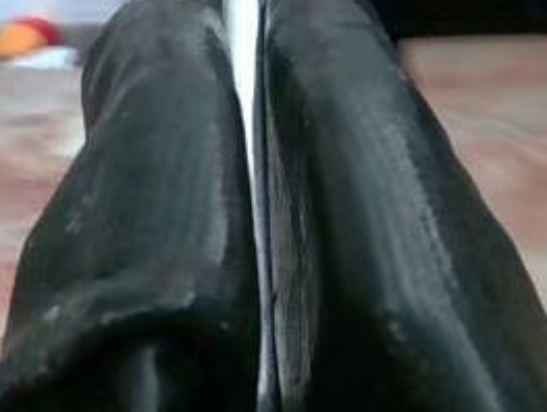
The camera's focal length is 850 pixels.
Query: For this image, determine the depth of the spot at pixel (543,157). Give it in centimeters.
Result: 62.9 centimetres
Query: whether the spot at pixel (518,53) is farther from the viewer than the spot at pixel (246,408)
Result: Yes
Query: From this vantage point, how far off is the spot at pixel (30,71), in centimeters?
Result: 92.2 centimetres
